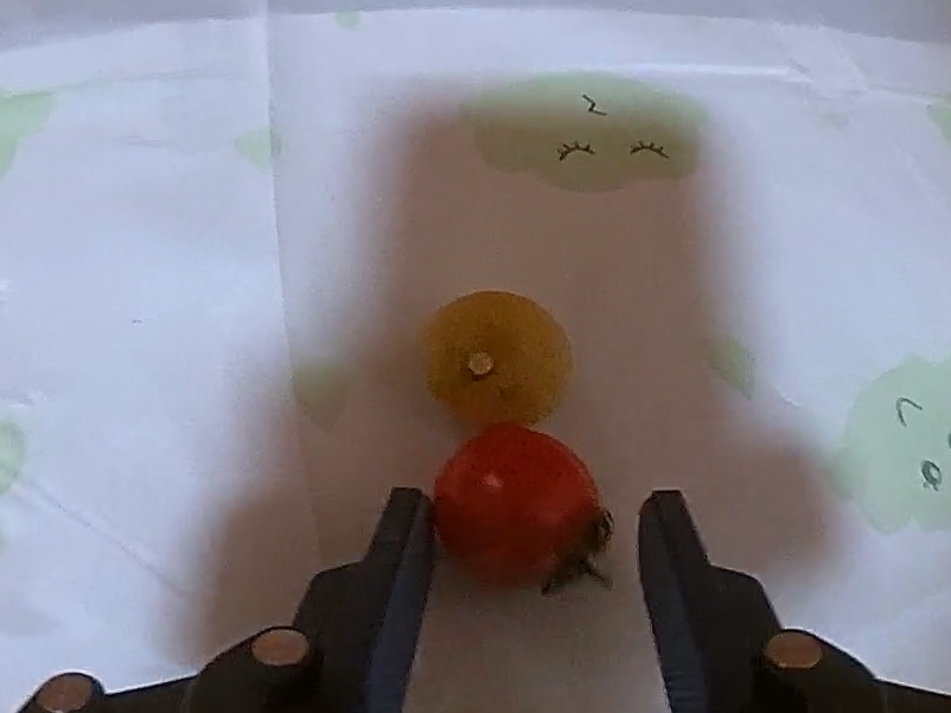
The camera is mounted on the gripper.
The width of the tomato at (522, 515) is 1.1 inches.
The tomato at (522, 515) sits 4.5 inches from the camera.
